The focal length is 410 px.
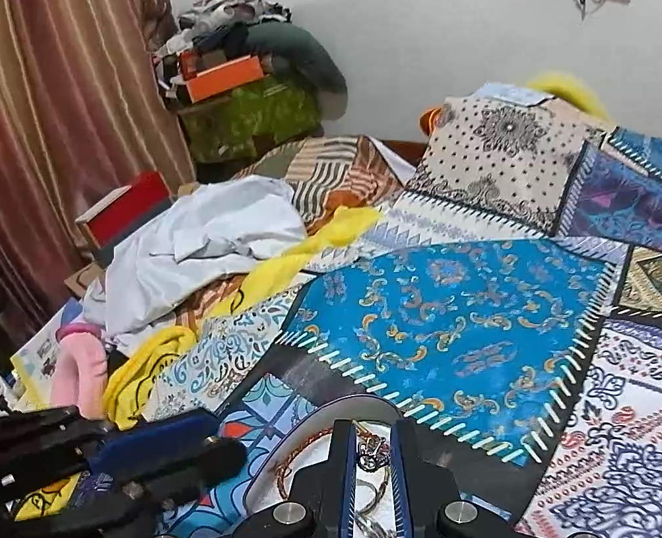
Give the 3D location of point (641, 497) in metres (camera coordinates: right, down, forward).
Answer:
(0.145, 0.101, 0.126)

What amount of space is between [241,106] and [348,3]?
1.945ft

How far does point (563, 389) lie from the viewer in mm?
221

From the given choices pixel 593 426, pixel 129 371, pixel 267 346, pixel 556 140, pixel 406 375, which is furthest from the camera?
pixel 129 371

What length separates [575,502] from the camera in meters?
0.155

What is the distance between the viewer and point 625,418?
0.192 m

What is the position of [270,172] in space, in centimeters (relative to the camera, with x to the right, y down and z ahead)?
(-17.0, -27.1, 111.2)

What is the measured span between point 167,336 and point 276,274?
0.248 m

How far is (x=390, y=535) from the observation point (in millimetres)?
160

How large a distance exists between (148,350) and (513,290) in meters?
0.520

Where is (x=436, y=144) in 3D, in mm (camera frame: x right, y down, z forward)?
(156, -193, 589)

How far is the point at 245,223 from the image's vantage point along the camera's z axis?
832mm

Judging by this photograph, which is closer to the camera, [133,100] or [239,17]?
[239,17]

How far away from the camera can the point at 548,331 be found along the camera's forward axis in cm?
26.2

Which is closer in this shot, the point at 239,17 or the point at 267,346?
the point at 267,346

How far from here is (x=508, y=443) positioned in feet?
0.689

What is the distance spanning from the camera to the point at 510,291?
0.312 metres

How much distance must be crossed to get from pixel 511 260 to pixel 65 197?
171.8 centimetres

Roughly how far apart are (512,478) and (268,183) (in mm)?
898

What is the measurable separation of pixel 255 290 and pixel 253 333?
0.473ft

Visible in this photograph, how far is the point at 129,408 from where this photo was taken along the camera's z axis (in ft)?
1.699

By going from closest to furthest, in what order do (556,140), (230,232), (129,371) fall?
(556,140) < (129,371) < (230,232)

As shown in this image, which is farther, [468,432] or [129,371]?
[129,371]
